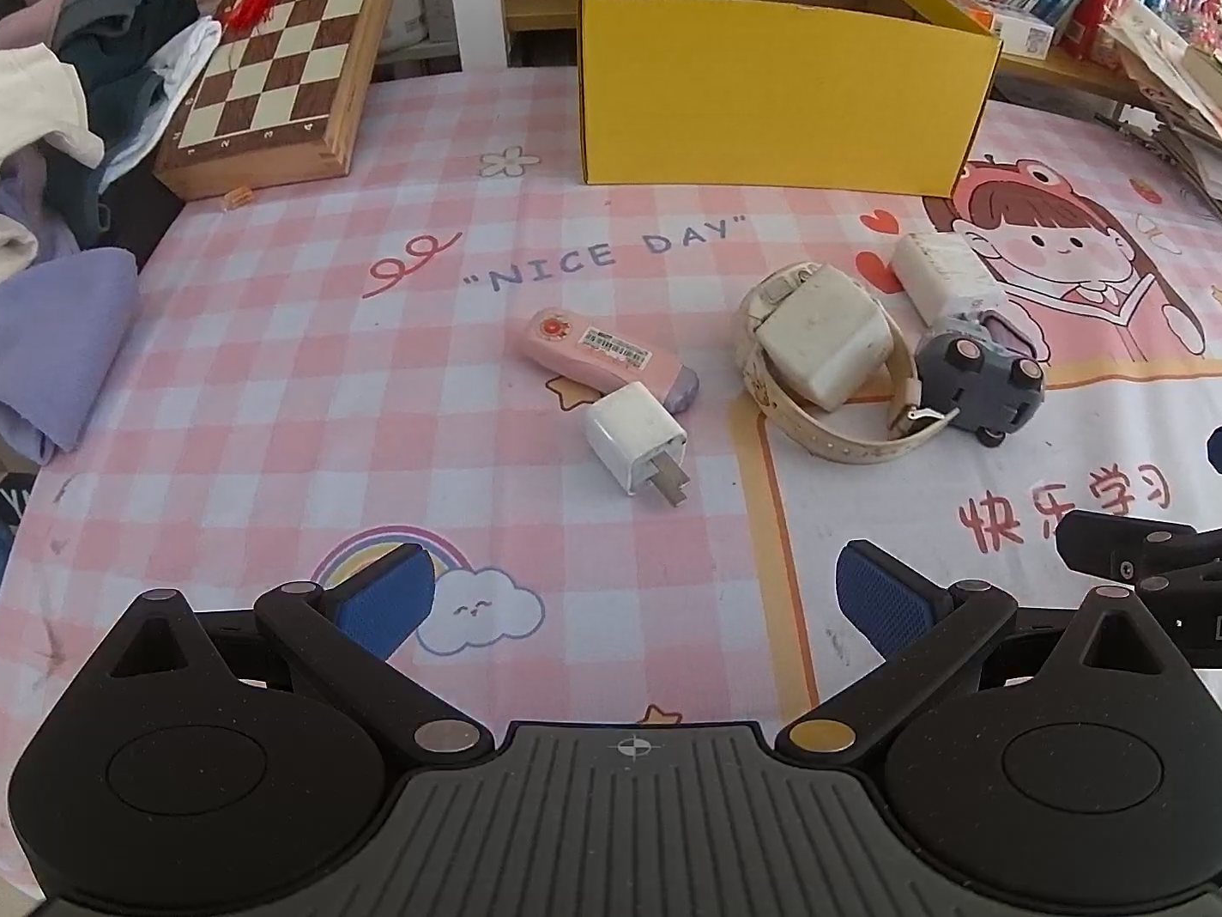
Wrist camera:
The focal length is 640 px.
- If a gripper is opened to exactly fit the white charger plug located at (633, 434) and then used on the yellow box located at (809, 66), would the opening be too wide or too narrow?
= too narrow
- Scanned at equal distance, which of the white charger plug or the yellow box located at (809, 66) would fill fewer pixels of a time-of-flight sensor's image?
= the white charger plug
